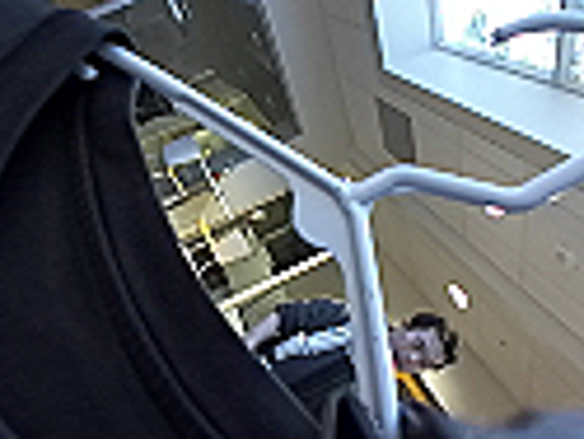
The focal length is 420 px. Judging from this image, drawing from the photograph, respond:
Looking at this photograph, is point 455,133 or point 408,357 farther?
point 455,133

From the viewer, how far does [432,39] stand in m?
3.631

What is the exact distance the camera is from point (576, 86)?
2576 millimetres

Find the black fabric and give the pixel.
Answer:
(7, 259)

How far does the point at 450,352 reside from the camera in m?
1.585

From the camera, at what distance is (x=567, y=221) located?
2.317m

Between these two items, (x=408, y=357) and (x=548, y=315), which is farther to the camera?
(x=548, y=315)

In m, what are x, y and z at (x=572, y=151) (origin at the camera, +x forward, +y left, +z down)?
(2.189, -1.457, -0.352)

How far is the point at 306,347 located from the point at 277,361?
129 millimetres

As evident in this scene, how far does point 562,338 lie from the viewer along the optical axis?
261.3 centimetres

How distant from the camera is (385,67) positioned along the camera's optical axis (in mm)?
3696

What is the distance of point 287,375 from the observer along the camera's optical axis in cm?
132.1

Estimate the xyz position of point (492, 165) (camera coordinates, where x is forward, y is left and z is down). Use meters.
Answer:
(2.800, -1.335, -0.356)

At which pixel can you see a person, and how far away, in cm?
(418, 343), 158.8 cm

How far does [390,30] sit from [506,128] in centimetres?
145.0

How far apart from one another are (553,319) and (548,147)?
1178 millimetres

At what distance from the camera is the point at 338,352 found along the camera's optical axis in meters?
1.298

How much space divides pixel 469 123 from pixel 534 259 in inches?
39.09
